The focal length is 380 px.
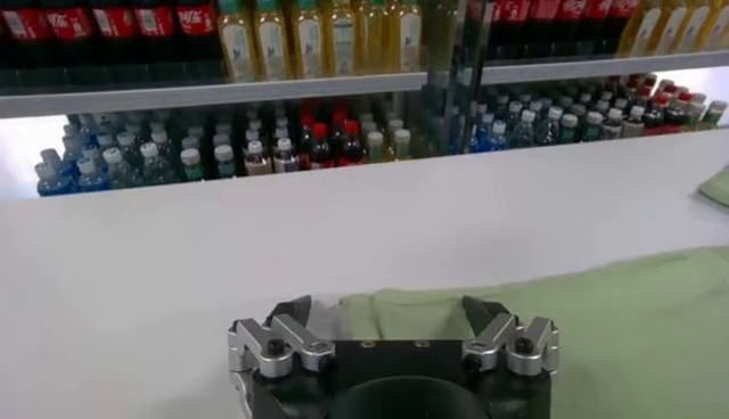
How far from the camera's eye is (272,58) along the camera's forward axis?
2.538 feet

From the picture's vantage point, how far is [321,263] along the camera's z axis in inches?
10.02

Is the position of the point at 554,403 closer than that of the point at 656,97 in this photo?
Yes

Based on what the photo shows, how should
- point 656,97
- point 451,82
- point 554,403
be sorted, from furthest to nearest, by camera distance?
point 656,97
point 451,82
point 554,403

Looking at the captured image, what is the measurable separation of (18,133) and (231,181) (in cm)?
138.0

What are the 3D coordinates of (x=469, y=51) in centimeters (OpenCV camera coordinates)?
(20.8, -32.3, 73.9)

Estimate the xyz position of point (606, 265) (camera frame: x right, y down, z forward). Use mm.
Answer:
(166, 34, 256)

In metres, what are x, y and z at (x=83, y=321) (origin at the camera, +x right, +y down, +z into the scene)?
(-0.162, 0.061, 0.215)

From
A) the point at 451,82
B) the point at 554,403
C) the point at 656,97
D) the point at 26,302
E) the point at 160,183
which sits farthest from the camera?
the point at 656,97

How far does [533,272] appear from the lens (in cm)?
25.0

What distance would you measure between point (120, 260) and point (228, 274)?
7.9 cm

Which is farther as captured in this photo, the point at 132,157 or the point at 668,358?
the point at 132,157

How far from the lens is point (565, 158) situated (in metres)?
0.374

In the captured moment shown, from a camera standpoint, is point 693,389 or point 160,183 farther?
point 160,183

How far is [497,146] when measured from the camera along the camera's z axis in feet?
3.265

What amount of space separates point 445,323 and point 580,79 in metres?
1.277

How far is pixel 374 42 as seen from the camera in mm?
806

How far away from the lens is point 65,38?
674 mm

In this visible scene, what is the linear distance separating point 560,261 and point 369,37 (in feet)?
2.268

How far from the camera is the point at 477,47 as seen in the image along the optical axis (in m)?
0.728

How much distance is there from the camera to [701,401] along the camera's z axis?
0.183m

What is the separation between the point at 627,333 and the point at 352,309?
0.519 feet

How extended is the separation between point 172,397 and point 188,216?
14.9cm
